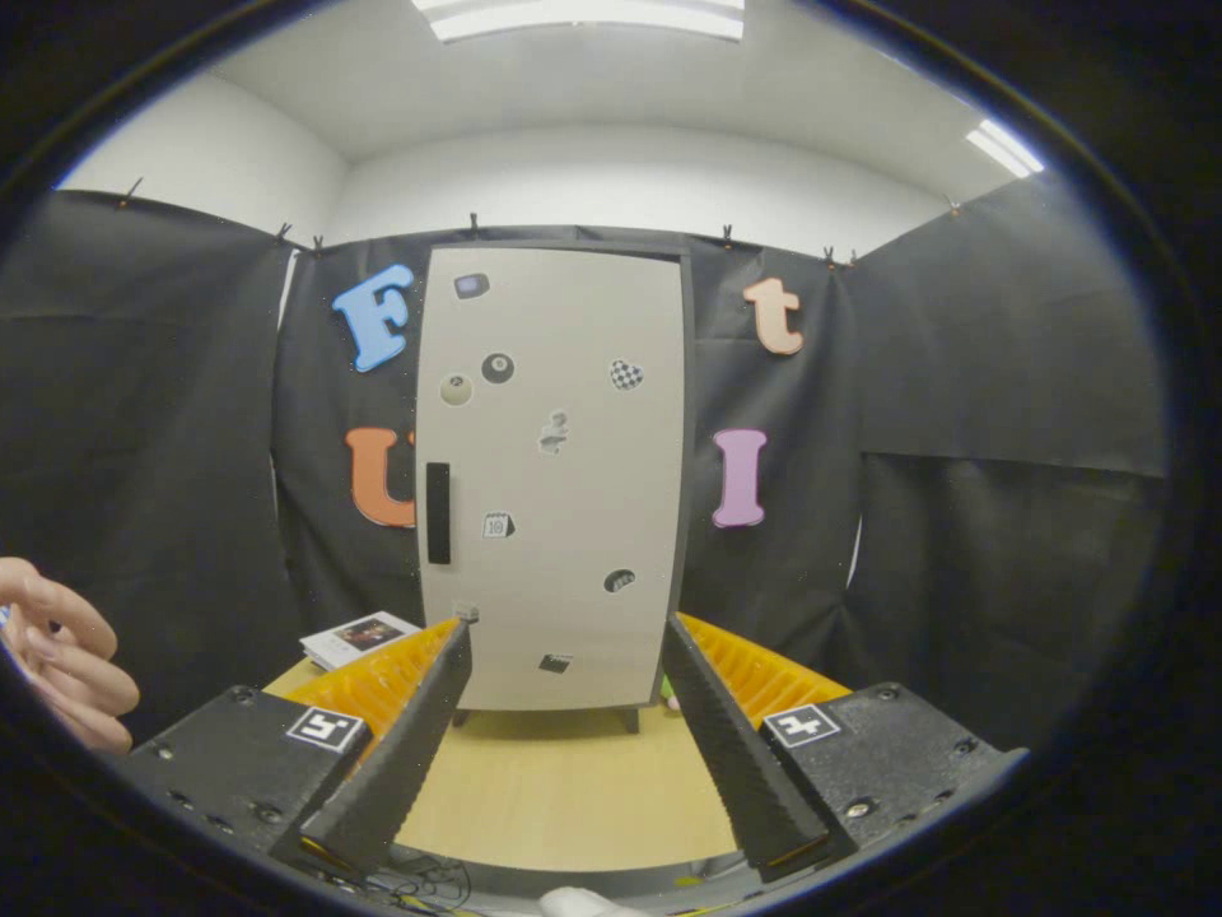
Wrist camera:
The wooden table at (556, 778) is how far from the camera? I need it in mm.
It's roughly 508 millimetres from the lens.

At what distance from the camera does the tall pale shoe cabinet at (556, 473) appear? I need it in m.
The camera is 0.560 metres from the tall pale shoe cabinet at (556, 473).

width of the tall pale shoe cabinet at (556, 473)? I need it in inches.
roughly 14.6 inches

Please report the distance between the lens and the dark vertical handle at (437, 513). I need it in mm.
I'd say 560 millimetres.

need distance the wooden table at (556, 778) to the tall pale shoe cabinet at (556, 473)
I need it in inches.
It comes to 22.6 inches.

